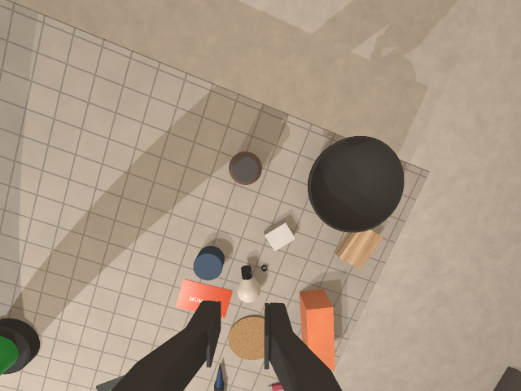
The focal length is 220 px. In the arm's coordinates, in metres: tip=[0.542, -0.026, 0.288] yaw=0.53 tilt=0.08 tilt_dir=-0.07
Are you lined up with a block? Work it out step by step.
Block: pixel (279, 235)
Where the gripper would land: (247, 214)
Error right in the picture ≈ 0.052 m
Error up in the picture ≈ -0.027 m
Picture right, in the arm's axes = (cos(yaw), sin(yaw)) = (cos(0.53), sin(0.53)) = (0.863, 0.506)
Picture up, in the arm's axes = (-sin(yaw), cos(yaw)) = (-0.506, 0.863)
Move = error right × picture right + error up × picture up = 0.052 × (0.863, 0.506) + (-0.027) × (-0.506, 0.863) = (0.059, 0.003) m
New position = tip + move = (0.542, -0.026) + (0.059, 0.003) = (0.601, -0.023) m
Length of the move = √(0.059² + 0.003²) = 0.059 m
Lined up (within 0.02 m)? 0.059 ≥ 0.02, so no
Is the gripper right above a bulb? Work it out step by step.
Bulb: pixel (247, 286)
Where the gripper would land: (247, 214)
Error right in the picture ≈ 0.003 m
Error up in the picture ≈ -0.106 m
Picture right, in the arm's axes = (cos(yaw), sin(yaw)) = (cos(0.53), sin(0.53)) = (0.863, 0.506)
Picture up, in the arm's axes = (-sin(yaw), cos(yaw)) = (-0.506, 0.863)
Move = error right × picture right + error up × picture up = 0.003 × (0.863, 0.506) + (-0.106) × (-0.506, 0.863) = (0.056, -0.090) m
New position = tip + move = (0.542, -0.026) + (0.056, -0.090) = (0.598, -0.116) m
Length of the move = √(0.056² + (-0.090)²) = 0.106 m
Lined up (within 0.02 m)? 0.106 ≥ 0.02, so no
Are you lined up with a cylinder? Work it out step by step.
Cylinder: pixel (208, 263)
Where the gripper would land: (247, 214)
Error right in the picture ≈ -0.057 m
Error up in the picture ≈ -0.069 m
Picture right, in the arm's axes = (cos(yaw), sin(yaw)) = (cos(0.53), sin(0.53)) = (0.863, 0.506)
Picture up, in the arm's axes = (-sin(yaw), cos(yaw)) = (-0.506, 0.863)
Move = error right × picture right + error up × picture up = -0.057 × (0.863, 0.506) + (-0.069) × (-0.506, 0.863) = (-0.014, -0.088) m
New position = tip + move = (0.542, -0.026) + (-0.014, -0.088) = (0.528, -0.114) m
Length of the move = √((-0.014)² + (-0.088)²) = 0.089 m
Lined up (within 0.02 m)? 0.089 ≥ 0.02, so no
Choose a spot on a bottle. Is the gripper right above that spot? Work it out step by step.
Bottle: pixel (245, 168)
Where the gripper would land: (247, 214)
Error right in the picture ≈ -0.002 m
Error up in the picture ≈ 0.079 m
Picture right, in the arm's axes = (cos(yaw), sin(yaw)) = (cos(0.53), sin(0.53)) = (0.863, 0.506)
Picture up, in the arm's axes = (-sin(yaw), cos(yaw)) = (-0.506, 0.863)
Move = error right × picture right + error up × picture up = -0.002 × (0.863, 0.506) + 0.079 × (-0.506, 0.863) = (-0.042, 0.067) m
New position = tip + move = (0.542, -0.026) + (-0.042, 0.067) = (0.500, 0.041) m
Length of the move = √((-0.042)² + 0.067²) = 0.079 m
Lined up (within 0.02 m)? 0.079 ≥ 0.02, so no
